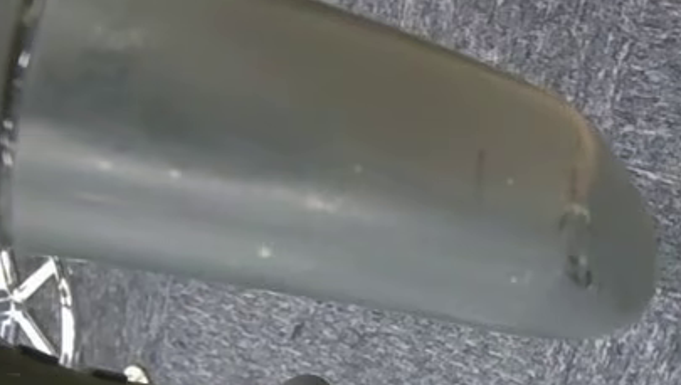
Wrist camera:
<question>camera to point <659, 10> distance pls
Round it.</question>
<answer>The camera is 0.62 meters from point <659, 10>.</answer>
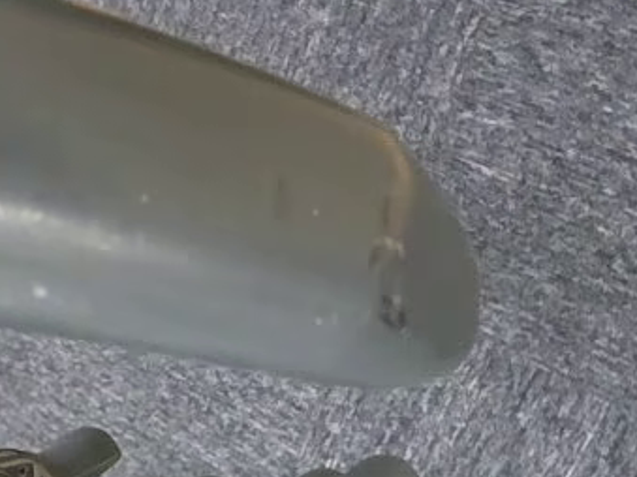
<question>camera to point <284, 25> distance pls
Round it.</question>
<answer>The camera is 0.73 meters from point <284, 25>.</answer>
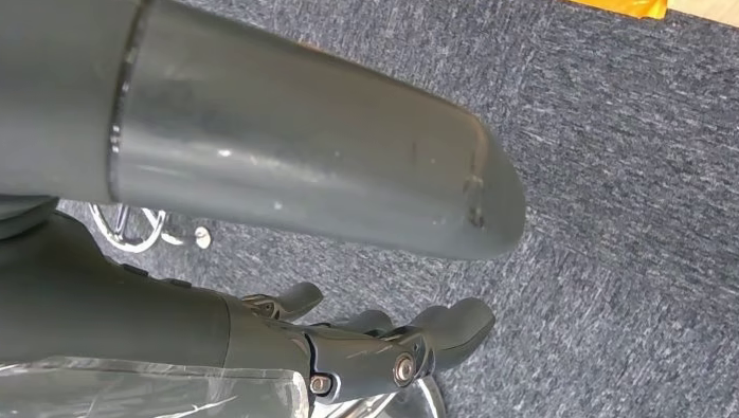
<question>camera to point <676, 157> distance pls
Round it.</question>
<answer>The camera is 0.55 meters from point <676, 157>.</answer>
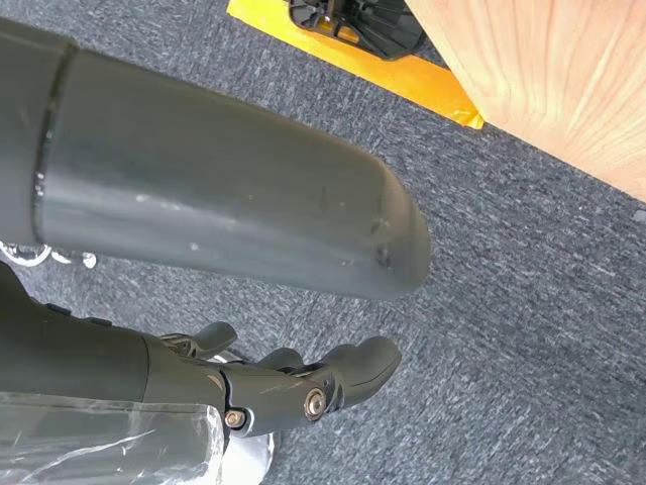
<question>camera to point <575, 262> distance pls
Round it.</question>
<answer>The camera is 0.63 meters from point <575, 262>.</answer>
